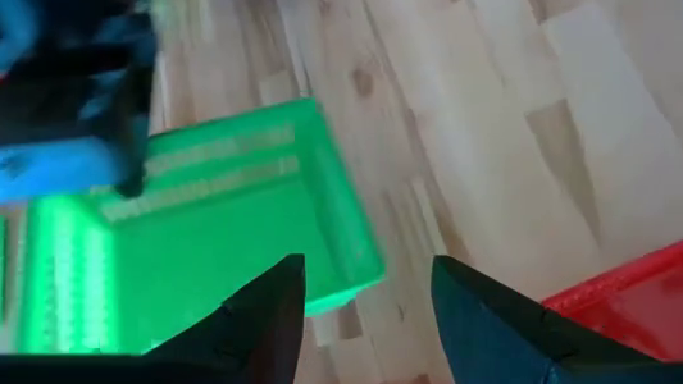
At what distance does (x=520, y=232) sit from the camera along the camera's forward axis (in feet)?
1.04

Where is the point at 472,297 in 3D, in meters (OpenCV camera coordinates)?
(0.025, 0.021, 0.080)

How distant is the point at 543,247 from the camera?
30.8cm

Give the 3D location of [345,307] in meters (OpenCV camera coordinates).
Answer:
(0.003, 0.101, 0.358)

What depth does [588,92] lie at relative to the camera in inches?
12.56

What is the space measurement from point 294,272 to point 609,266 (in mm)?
282

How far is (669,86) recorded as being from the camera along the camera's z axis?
0.30m

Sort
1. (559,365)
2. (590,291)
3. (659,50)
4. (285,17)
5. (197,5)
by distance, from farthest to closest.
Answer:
(197,5)
(285,17)
(659,50)
(590,291)
(559,365)

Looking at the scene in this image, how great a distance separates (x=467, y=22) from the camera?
372 millimetres

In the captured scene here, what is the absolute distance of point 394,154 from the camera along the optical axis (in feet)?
1.22

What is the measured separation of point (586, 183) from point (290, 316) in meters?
0.30

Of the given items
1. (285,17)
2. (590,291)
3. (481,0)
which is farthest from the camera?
(285,17)

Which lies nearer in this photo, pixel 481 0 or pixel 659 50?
pixel 659 50

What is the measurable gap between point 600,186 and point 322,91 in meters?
0.26

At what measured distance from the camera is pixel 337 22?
429 millimetres

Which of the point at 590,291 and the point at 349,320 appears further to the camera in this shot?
the point at 349,320

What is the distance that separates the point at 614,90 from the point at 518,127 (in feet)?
0.23

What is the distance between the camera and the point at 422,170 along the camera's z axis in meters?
0.36

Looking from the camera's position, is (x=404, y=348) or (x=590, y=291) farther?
(x=404, y=348)

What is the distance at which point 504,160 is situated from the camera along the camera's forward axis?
0.33 m

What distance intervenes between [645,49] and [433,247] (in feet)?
0.71

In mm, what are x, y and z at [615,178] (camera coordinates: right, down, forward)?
(198, -10, 299)

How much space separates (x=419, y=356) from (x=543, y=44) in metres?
0.27
